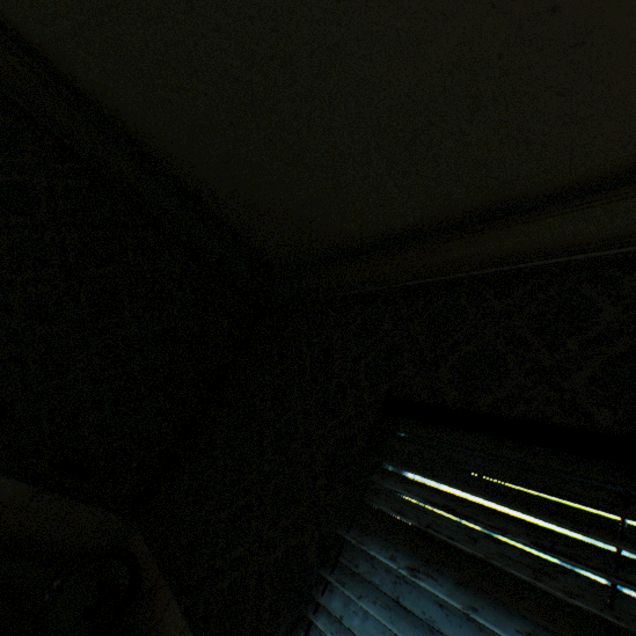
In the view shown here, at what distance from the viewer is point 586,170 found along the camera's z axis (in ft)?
4.24

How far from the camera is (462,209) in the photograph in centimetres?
166

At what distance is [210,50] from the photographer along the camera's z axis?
5.26 feet

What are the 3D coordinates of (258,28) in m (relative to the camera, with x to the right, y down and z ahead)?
(-0.22, -1.07, 1.43)

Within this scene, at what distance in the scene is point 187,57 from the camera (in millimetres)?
1689

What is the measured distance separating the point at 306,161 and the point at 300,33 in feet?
1.82

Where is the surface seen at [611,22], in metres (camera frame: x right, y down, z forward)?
(0.75, -0.75, 0.98)

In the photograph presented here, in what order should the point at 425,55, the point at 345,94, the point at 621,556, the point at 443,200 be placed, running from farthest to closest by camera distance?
the point at 443,200 → the point at 345,94 → the point at 425,55 → the point at 621,556

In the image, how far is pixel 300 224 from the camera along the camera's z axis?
232 centimetres

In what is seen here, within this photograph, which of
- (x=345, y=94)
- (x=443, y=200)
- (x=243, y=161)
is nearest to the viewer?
(x=345, y=94)

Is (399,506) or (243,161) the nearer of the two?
(399,506)

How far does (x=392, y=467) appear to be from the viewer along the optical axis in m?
1.48

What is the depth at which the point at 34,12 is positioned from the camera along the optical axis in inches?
74.6

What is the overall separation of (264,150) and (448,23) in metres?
1.03

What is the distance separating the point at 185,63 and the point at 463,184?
1340 mm

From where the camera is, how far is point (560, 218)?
1399 millimetres

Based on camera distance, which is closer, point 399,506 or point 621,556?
point 621,556

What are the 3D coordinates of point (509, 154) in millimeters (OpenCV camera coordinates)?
(697, -592, 1372)

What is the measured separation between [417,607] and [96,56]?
2727 millimetres

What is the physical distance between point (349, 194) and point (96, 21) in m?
1.38

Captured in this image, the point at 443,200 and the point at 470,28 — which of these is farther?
the point at 443,200

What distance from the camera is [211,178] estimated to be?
93.1 inches

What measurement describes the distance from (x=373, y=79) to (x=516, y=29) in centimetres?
47
